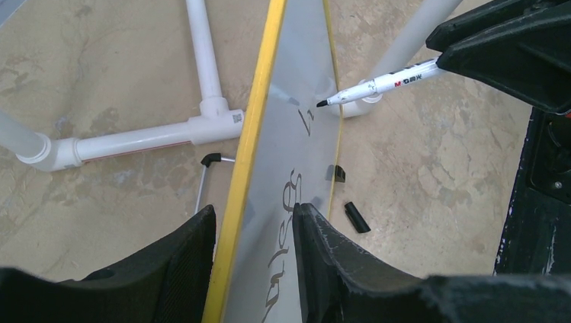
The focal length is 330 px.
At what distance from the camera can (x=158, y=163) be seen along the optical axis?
0.39 meters

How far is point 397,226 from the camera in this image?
41.4cm

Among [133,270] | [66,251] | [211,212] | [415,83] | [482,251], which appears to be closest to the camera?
[133,270]

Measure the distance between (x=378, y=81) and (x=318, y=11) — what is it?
0.06m

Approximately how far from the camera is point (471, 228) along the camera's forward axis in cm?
42.9

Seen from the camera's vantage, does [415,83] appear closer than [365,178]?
No

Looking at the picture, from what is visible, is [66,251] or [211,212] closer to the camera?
[211,212]

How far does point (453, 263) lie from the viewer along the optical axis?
41.3 cm

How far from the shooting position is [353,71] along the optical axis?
465 millimetres

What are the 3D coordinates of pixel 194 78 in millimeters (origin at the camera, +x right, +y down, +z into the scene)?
(-120, -110, 425)

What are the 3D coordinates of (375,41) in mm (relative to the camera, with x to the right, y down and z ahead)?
(134, -179, 485)

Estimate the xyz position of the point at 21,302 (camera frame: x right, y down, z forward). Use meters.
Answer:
(-0.031, 0.017, 0.038)

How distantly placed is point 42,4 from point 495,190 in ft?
2.17

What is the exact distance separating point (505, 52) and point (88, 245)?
0.41 meters

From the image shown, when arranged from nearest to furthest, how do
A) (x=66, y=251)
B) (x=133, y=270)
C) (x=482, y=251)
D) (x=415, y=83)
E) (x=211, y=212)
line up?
(x=133, y=270), (x=211, y=212), (x=66, y=251), (x=482, y=251), (x=415, y=83)

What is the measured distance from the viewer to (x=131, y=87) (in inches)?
16.12

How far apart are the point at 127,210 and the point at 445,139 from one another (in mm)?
422

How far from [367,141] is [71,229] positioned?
371mm

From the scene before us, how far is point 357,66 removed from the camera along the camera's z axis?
1.538 feet

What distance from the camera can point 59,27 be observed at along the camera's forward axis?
1.365 ft

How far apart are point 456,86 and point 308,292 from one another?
0.47 m

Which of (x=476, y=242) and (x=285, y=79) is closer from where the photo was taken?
(x=285, y=79)

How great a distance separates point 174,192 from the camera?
1.257 feet
